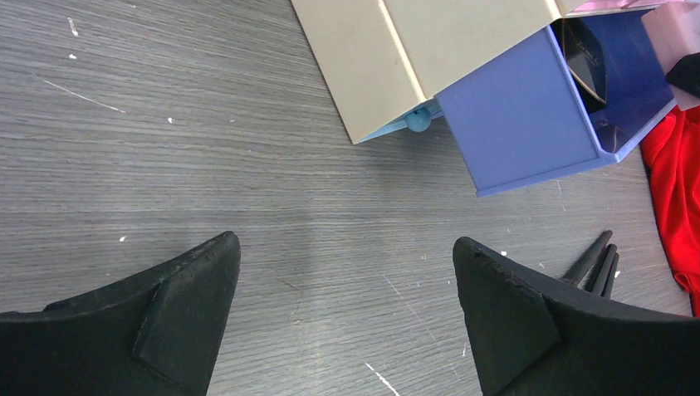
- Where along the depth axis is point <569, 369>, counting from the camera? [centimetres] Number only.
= 7.0
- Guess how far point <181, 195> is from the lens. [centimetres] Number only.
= 20.4
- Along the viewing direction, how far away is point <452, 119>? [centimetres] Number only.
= 20.5
